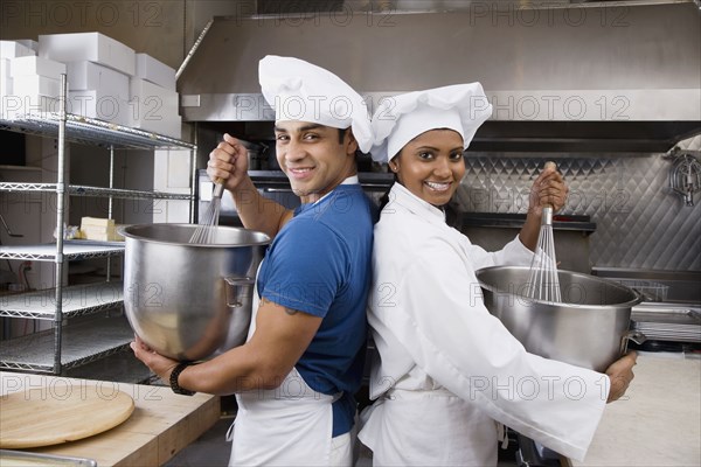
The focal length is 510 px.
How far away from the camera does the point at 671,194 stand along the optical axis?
11.0 ft

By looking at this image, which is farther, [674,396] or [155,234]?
[674,396]

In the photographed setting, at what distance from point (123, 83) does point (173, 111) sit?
41cm

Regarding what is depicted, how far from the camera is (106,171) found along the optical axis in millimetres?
5074

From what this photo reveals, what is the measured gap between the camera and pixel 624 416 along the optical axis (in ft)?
3.97

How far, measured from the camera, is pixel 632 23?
2807 millimetres

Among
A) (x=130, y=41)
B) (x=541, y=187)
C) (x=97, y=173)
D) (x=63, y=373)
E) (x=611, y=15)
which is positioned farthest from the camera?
(x=97, y=173)

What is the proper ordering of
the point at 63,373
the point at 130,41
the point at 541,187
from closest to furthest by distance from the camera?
the point at 541,187 < the point at 63,373 < the point at 130,41

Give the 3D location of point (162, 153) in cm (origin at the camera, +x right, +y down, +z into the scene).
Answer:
(-124, -53, 335)

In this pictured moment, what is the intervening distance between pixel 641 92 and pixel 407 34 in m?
1.32

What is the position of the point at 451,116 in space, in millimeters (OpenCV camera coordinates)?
(214, -249, 1075)

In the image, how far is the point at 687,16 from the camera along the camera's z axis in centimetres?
277

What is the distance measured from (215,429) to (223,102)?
2037mm

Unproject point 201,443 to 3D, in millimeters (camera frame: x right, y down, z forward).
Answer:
(-878, 1236, 2992)

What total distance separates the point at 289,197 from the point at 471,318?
2043 millimetres

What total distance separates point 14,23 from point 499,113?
132 inches

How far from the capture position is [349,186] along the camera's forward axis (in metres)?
1.14

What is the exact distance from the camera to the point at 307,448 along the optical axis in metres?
1.07

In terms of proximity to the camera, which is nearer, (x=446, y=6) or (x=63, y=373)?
(x=63, y=373)

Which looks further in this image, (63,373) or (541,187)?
(63,373)

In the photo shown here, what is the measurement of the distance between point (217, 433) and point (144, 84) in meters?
2.09

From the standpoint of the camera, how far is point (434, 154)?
108 centimetres

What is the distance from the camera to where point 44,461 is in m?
0.83
